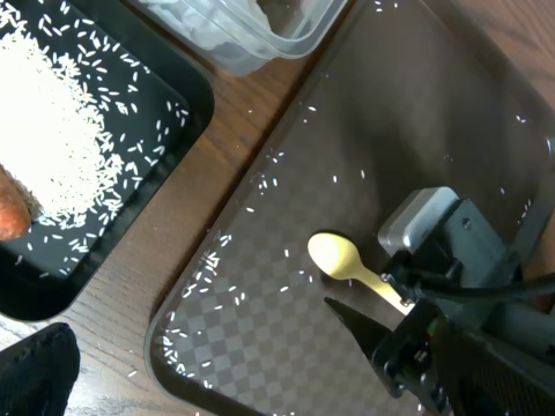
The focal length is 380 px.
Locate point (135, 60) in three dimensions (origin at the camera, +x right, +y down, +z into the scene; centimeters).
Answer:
(-10.0, -10.3, 25.6)

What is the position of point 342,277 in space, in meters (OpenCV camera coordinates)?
(0.055, 0.060, 0.328)

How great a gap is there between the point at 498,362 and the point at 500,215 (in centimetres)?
37.6

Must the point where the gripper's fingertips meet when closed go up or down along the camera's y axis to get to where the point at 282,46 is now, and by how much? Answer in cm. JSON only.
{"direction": "up", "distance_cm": 11.9}

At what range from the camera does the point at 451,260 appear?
19.2cm

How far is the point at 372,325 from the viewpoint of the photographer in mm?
242

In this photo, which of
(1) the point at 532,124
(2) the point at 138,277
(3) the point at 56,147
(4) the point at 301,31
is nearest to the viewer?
(4) the point at 301,31

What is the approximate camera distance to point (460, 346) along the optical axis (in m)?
0.088

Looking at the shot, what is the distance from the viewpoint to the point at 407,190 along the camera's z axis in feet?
1.157

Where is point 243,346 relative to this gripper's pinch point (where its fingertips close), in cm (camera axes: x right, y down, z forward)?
(-2.1, 7.7, 20.6)

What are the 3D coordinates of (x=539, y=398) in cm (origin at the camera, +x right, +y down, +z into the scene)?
(4.4, 3.2, 6.5)

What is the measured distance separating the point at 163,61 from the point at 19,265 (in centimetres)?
16.6

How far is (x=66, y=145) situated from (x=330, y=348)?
0.265 m

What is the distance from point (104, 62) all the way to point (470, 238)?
251 millimetres

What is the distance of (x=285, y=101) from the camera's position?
30.5 centimetres

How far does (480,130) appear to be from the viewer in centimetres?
38.3

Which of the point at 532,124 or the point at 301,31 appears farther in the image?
the point at 532,124

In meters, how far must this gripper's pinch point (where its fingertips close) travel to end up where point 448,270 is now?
0.132

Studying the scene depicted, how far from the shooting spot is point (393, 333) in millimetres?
223

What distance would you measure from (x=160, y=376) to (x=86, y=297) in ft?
0.263

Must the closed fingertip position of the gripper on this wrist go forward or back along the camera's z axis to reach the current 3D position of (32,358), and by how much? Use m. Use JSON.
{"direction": "back", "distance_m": 0.021}

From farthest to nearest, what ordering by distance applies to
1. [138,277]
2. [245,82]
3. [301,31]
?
[245,82], [138,277], [301,31]

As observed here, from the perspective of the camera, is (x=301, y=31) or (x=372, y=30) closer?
(x=301, y=31)

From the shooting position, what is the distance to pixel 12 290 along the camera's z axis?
0.751ft

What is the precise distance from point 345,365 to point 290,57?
0.266m

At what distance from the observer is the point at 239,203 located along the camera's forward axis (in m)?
0.293

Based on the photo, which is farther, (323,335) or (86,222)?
(323,335)
